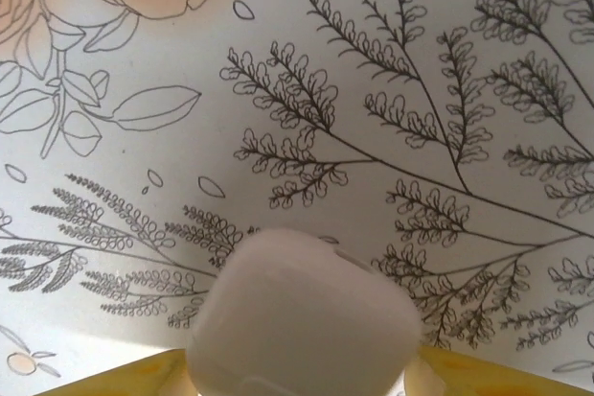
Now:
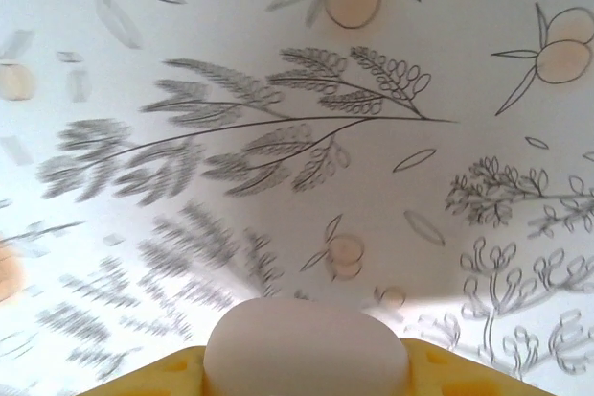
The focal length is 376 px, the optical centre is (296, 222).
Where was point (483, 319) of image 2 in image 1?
out of view
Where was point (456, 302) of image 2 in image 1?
out of view
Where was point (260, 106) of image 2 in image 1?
out of view
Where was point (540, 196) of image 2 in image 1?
out of view
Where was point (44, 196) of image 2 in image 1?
out of view
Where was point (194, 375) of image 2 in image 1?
on the gripper
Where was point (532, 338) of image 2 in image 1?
out of view
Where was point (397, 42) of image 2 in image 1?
out of view
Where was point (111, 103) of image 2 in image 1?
out of view
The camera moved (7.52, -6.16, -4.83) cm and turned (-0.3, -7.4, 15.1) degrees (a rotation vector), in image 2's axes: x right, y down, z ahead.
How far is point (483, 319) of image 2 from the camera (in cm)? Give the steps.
In image 1: out of view, so can't triangulate
Depth by eye ≈ 10.6 cm
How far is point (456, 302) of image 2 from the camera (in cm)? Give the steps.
In image 1: out of view, so can't triangulate
Depth by eye ≈ 10.6 cm
